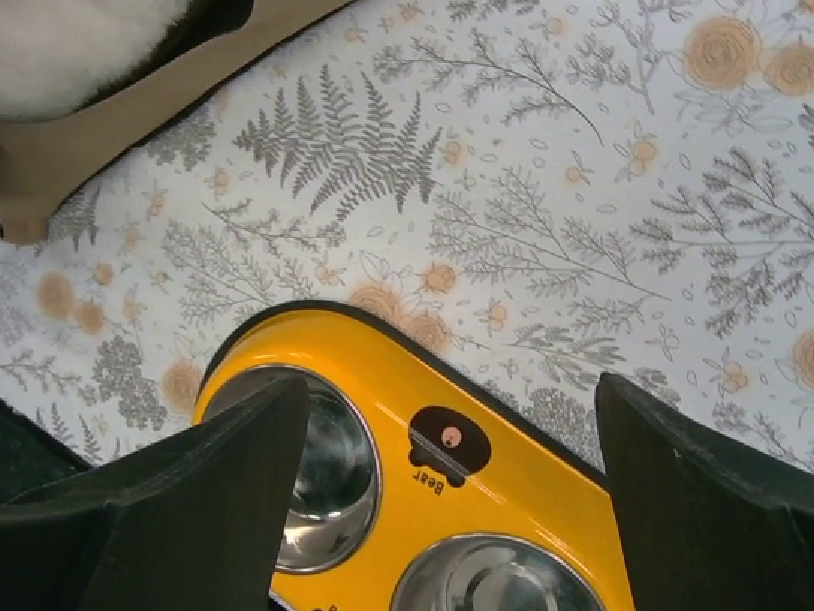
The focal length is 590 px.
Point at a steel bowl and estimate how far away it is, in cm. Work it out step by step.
Pixel: (484, 598)
Edge pixels: (392, 599), (597, 599)
Size in the image = 597 - 392 = 205 px
Actual size ≈ 12.5 cm
Distance from the camera = focal length * actual size / size in the image = 590 * 12.5 / 205 = 36.0 cm
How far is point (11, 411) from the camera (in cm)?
51.4
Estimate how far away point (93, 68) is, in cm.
37.4
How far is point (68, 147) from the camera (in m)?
0.418
